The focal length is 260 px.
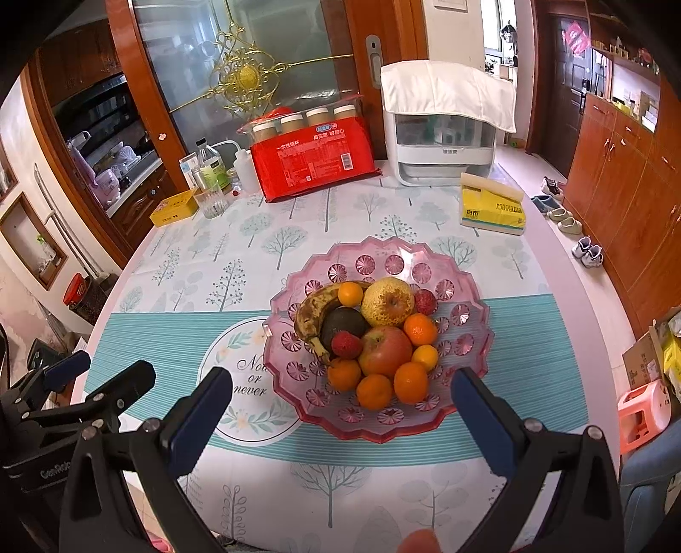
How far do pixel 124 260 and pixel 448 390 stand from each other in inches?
65.68

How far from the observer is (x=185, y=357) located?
1.278ft

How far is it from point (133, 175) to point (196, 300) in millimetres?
1559

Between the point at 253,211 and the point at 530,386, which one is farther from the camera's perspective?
the point at 253,211

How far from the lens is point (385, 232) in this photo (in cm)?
49.3

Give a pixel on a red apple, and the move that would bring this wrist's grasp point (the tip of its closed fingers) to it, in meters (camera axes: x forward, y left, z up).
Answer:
(385, 351), offset (0.156, -0.049, -0.030)

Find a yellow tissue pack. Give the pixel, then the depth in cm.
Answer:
(492,209), 42.0 cm

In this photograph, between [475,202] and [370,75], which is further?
[370,75]

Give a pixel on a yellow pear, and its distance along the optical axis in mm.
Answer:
[387,300], 318 mm

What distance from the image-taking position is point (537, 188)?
68.09 inches

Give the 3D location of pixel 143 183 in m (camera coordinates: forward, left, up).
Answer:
(1.264, 1.341, 0.737)

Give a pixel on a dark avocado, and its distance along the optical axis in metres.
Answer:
(341, 326), 0.318 metres

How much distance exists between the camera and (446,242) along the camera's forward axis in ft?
1.48

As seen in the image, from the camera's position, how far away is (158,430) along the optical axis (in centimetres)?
6.3

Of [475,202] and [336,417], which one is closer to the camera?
[336,417]

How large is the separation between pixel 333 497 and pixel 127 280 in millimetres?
745

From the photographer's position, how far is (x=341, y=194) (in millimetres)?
599

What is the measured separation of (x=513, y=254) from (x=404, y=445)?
386 mm

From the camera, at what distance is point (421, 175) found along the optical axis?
55.6cm

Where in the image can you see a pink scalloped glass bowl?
[462,277]

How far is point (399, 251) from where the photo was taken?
37.6cm

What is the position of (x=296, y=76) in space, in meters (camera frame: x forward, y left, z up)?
(0.530, 0.126, 0.602)

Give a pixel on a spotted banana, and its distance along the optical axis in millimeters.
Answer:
(313, 309), 325 millimeters
